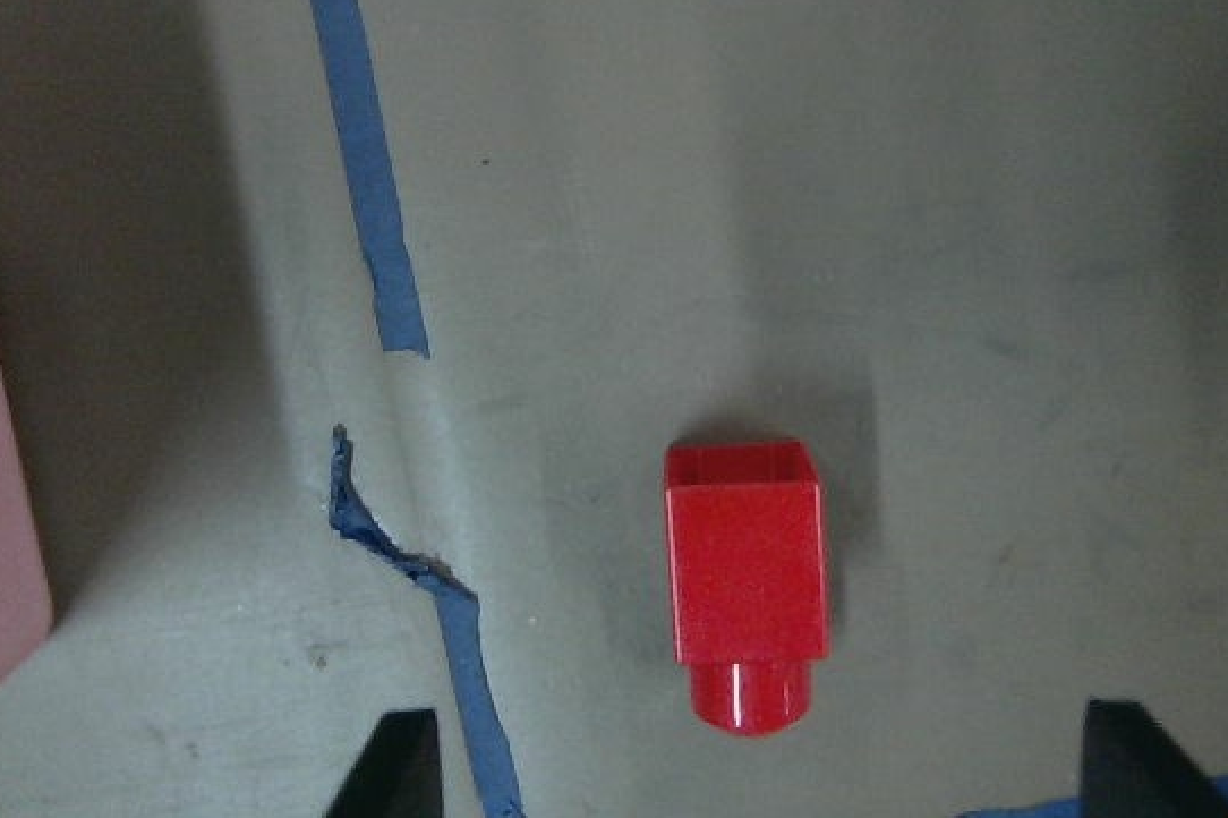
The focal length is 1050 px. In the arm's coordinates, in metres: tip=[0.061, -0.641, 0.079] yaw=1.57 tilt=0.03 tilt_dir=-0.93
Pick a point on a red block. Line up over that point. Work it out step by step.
Red block: at (746, 517)
Going straight down, the gripper lands at: (746, 614)
Offset right in the image ≈ 0.000 m
Offset up in the image ≈ 0.020 m
Image right, in the arm's axes = (cos(yaw), sin(yaw)) = (cos(1.57), sin(1.57)) = (0.001, 1.000)
Image up, in the arm's axes = (-sin(yaw), cos(yaw)) = (-1.000, 0.001)
Move = offset right × image right + offset up × image up = 0.000 × (0.001, 1.000) + 0.020 × (-1.000, 0.001) = (-0.020, 0.000) m
Target = tip + move = (0.061, -0.641) + (-0.020, 0.000) = (0.041, -0.641) m
Distance to move = √((-0.020)² + 0.000²) = 0.02000 m
Lined up before moving (within 0.02 m)? 0.02000 ≥ 0.02, so no
